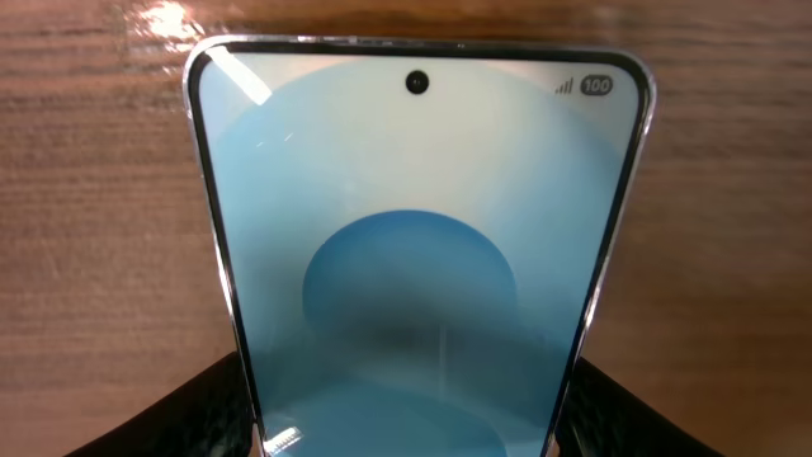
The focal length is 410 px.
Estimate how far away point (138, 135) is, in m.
0.079
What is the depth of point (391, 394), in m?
0.092
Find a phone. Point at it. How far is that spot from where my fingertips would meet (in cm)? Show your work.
Where the fingertips would meet: pixel (402, 375), depth ≈ 9.5 cm
Phone: pixel (419, 163), depth ≈ 7.0 cm
Forward = object depth − fingertip depth = 7.0 − 9.5 = -2.5 cm
Right of the fingertips ≈ 0.3 cm
Down from the fingertips ≈ -4.5 cm
Straight-line distance = √(forward² + right² + down²) = √((-2.5)² + 0.3² + (-4.5)²) = 5.2 cm
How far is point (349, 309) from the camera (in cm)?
8.3
